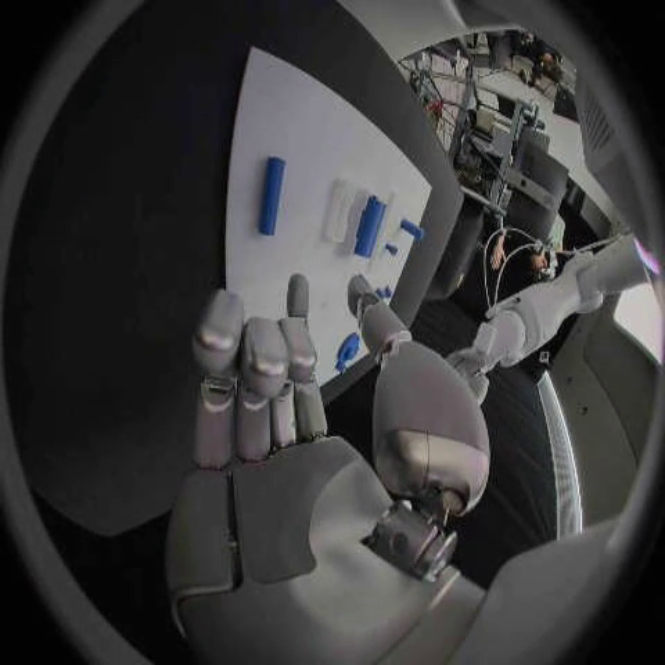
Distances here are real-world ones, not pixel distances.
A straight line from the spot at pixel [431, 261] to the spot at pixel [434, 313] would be one hundred eighty-seven centimetres long.
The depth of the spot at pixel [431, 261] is fifty-six centimetres.
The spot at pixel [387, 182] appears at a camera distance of twenty-two centimetres.
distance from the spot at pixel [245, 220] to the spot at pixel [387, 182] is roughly twenty centimetres
